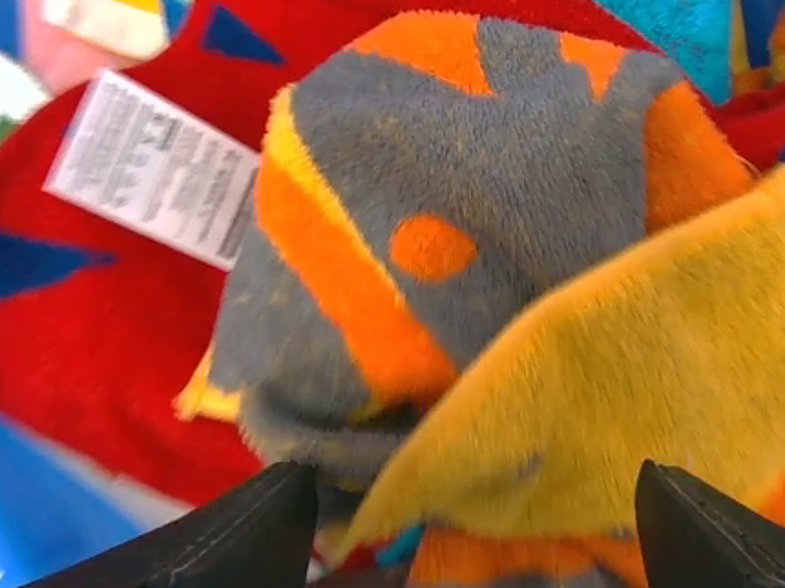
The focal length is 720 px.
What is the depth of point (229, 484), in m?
0.189
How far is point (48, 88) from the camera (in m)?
0.187
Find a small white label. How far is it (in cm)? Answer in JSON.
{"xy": [141, 163], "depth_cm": 15.4}
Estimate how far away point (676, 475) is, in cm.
12.9
